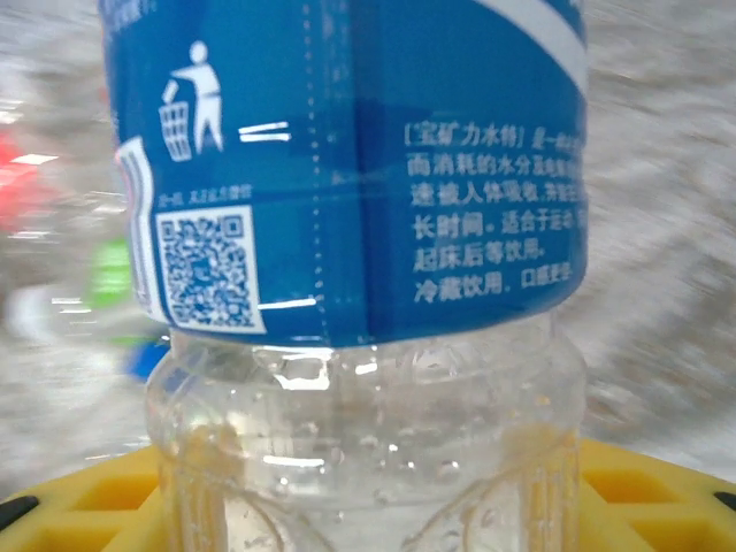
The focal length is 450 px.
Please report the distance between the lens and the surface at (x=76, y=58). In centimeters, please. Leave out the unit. 39.5
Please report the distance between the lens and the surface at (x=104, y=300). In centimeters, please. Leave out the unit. 21.7
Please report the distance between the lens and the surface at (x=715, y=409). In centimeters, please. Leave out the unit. 18.7
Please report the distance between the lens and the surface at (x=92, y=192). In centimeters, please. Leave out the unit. 25.5
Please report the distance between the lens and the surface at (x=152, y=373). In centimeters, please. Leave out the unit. 21.0
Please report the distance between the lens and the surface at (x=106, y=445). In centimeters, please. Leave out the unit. 25.0
